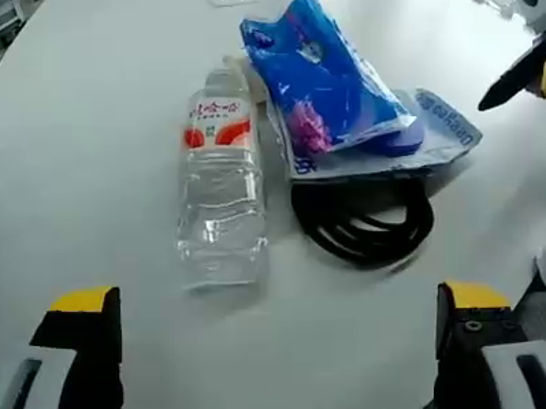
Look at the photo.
Which is nearer in depth, the spot at pixel (99, 305) or the spot at pixel (211, 181)? Format: JSON
Answer: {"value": "spot at pixel (99, 305)"}
Measure the straight-line distance from the spot at pixel (112, 100) to the spot at pixel (211, 181). [centimetres] Format: JSON
Answer: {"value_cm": 19.6}
What's the depth of the spot at pixel (304, 365) in this frame? [centimetres] Format: JSON
Answer: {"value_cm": 15.2}
Could you estimate how far the spot at pixel (93, 171) is from the camera? [centimetres] Format: JSON
Answer: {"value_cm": 21.2}
what is distance of the spot at pixel (45, 166) to the camera
[centimetres] Format: JSON
Answer: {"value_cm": 21.0}
